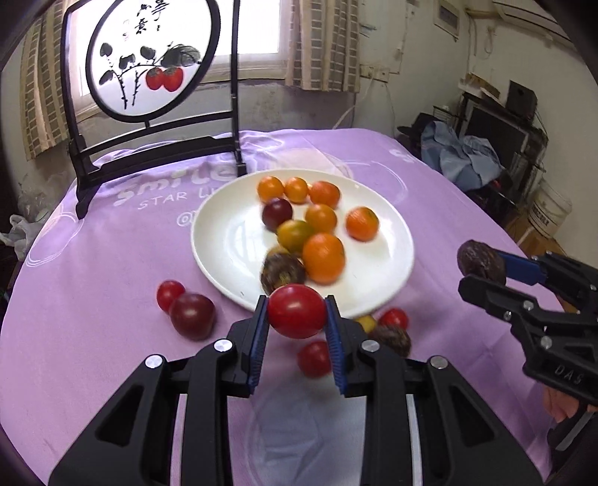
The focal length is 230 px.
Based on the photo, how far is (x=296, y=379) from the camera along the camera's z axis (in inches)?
6.50

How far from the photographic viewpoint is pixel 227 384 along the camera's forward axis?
6.5 centimetres

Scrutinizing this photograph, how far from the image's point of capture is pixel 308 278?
23.1 cm

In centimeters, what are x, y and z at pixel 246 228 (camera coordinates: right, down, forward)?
(-6.1, -2.2, 28.1)

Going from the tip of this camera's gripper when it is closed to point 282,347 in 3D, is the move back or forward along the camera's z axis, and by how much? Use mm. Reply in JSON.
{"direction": "forward", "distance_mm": 54}

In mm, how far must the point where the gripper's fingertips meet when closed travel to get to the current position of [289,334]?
26

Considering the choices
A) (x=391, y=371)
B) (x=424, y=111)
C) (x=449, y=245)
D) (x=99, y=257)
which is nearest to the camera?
(x=391, y=371)

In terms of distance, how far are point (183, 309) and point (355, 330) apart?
0.142 metres

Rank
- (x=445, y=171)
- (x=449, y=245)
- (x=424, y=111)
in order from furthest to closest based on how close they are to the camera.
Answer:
(x=424, y=111), (x=445, y=171), (x=449, y=245)

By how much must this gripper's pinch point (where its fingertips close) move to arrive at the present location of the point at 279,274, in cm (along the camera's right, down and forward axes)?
(-1.4, -1.1, 6.6)

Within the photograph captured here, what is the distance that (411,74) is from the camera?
3.074ft

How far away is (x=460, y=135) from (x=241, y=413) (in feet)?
5.653

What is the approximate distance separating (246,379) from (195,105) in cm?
108.3

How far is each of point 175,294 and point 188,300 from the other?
0.093ft

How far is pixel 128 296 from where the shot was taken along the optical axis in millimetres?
200

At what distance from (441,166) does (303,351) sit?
105.5 centimetres

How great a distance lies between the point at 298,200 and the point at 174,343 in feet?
0.784

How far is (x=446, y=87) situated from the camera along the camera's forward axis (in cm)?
99.5

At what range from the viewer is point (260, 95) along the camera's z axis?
2.872 ft

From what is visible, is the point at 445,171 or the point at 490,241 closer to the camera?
the point at 490,241

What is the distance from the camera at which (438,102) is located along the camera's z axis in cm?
106.3

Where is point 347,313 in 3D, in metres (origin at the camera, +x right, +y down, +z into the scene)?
(0.041, 0.054, 0.174)

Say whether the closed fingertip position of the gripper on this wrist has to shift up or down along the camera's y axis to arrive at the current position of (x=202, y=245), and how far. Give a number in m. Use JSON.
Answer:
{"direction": "up", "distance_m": 0.036}

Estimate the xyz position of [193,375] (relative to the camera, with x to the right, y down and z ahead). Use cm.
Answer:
(-3.3, 4.1, 6.0)

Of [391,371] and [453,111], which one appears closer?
[391,371]

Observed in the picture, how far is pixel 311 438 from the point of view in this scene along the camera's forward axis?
129 millimetres

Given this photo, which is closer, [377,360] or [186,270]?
[377,360]
